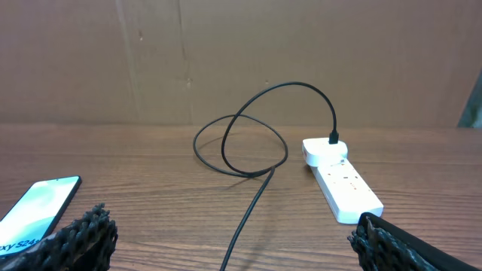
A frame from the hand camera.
<question>Please estimate how far the phone lies ahead of the gripper tips along its pointing axis.</question>
<answer>18.0 cm more.</answer>
<question>State whether the phone appears left or right of the gripper.</question>
<answer>Looks like left.</answer>
